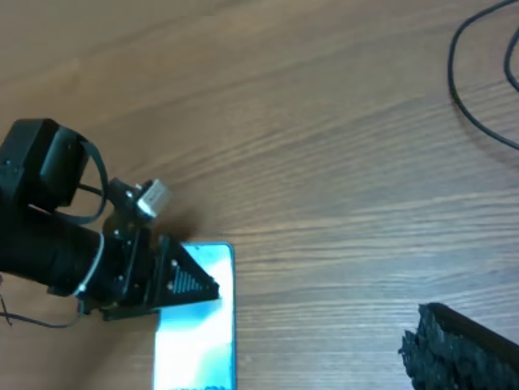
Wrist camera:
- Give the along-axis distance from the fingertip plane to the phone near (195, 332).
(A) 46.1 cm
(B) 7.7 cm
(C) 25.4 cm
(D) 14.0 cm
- (C) 25.4 cm
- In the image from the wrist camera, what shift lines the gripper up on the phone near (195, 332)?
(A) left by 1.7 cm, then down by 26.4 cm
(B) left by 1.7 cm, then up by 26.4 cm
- (A) left by 1.7 cm, then down by 26.4 cm
